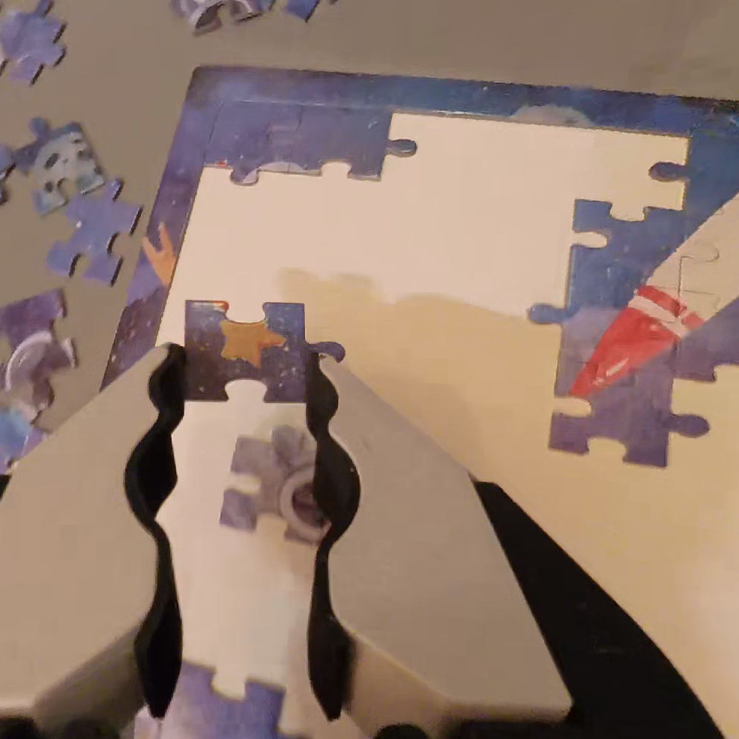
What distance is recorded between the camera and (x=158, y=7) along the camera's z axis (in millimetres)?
242

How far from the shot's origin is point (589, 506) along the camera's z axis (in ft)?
0.60

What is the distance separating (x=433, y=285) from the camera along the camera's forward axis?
20.4cm

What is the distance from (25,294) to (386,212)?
0.423 feet

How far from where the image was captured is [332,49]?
0.772 feet

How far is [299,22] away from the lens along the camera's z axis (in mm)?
239

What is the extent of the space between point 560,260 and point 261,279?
95mm

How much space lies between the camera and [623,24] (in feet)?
0.79

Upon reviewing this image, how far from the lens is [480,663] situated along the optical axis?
2.71 inches

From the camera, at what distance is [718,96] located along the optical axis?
230 millimetres

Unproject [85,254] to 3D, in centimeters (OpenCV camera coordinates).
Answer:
(-10.2, -4.1, 20.4)

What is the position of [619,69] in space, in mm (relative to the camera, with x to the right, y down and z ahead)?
(80, -100, 234)

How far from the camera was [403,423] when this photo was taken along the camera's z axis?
111 mm

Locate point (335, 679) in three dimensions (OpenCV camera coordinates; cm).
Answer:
(-0.5, 4.0, 7.5)
